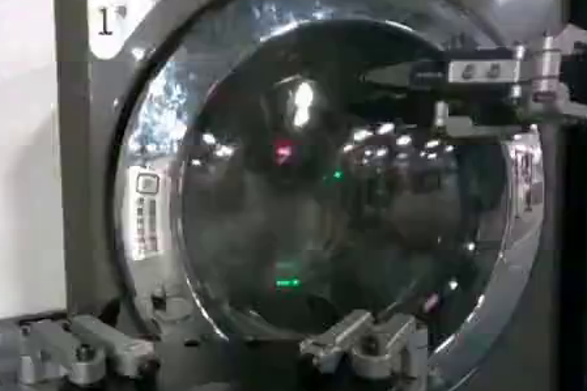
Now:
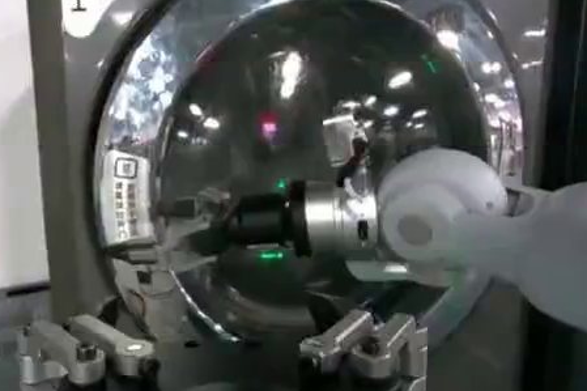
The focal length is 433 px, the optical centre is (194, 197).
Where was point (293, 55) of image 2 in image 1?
[308, 82]
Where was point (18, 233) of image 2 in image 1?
[32, 262]
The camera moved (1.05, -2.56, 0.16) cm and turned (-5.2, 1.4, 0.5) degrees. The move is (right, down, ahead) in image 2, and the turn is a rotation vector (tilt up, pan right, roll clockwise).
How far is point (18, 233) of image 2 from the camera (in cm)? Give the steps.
Match in image 1: (32, 262)
Lens distortion: small
With the camera's turn undone = (32, 262) rotated by (5.2, -1.4, -0.5) degrees = (22, 224)
Disparity in y = 224 - 233 = -9 px, too small to triangulate
Depth by eye: about 125.5 cm
